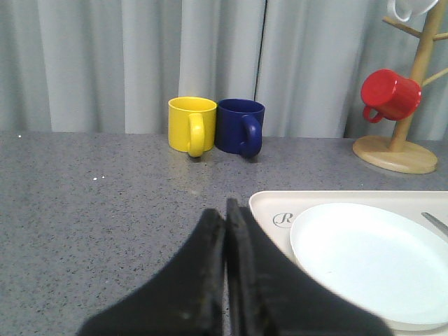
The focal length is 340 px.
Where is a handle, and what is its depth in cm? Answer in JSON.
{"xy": [197, 122], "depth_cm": 57.3}
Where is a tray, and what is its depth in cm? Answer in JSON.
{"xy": [274, 209], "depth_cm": 46.9}
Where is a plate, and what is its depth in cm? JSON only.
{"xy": [372, 255], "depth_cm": 39.4}
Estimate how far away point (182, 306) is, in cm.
6.3
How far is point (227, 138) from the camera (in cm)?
62.1
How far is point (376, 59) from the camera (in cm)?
69.2
